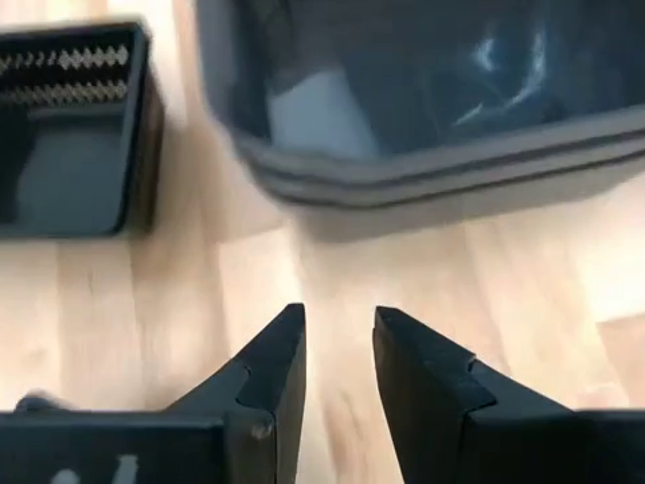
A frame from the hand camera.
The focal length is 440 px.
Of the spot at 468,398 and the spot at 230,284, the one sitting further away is the spot at 230,284.
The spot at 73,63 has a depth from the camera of 234 mm.
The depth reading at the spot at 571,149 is 152 mm.
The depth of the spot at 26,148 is 264 mm.
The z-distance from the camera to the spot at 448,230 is 233 mm.
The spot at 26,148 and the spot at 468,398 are 298 mm apart.
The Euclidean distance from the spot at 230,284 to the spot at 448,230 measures 119 mm.
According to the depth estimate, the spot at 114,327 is 231 mm from the camera.
